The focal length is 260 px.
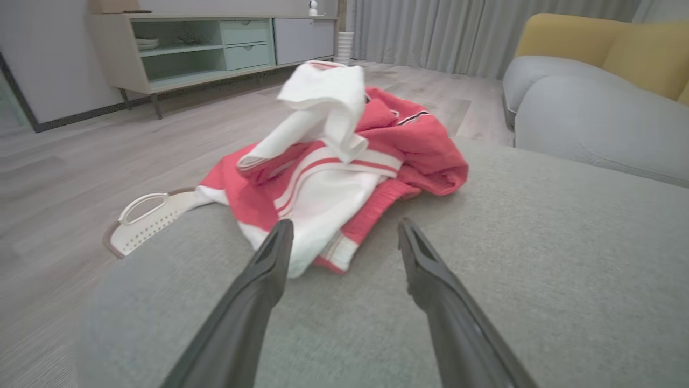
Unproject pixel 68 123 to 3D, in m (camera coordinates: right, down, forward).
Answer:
(-1.474, -0.443, 1.325)

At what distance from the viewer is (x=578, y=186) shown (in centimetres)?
28.3

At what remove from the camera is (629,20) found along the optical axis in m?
2.268

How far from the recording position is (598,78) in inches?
44.63

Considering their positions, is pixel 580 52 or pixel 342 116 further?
pixel 580 52

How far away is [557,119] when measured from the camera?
0.722 meters

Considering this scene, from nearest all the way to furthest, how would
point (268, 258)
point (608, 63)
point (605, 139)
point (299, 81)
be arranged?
1. point (268, 258)
2. point (299, 81)
3. point (605, 139)
4. point (608, 63)

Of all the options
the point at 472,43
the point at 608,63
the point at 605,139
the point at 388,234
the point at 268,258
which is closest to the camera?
the point at 268,258

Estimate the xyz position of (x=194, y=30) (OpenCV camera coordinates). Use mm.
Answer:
(-940, -1097, 1594)

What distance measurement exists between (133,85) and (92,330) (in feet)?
5.408

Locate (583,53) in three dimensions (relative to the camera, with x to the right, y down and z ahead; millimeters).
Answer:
(1881, -1203, 1969)

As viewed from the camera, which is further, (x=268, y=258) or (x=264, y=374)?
(x=264, y=374)

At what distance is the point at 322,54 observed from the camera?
253.9 centimetres

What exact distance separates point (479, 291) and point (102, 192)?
3.839 ft

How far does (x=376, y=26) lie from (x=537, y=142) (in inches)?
130.94

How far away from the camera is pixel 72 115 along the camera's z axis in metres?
1.325

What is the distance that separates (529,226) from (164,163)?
1.233 metres

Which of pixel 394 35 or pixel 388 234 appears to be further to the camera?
pixel 394 35

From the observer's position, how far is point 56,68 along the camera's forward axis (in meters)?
1.204

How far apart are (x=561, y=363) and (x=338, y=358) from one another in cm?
12.5

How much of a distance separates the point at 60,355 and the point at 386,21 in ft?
13.032

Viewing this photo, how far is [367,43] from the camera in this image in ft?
11.436

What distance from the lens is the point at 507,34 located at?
2775 mm
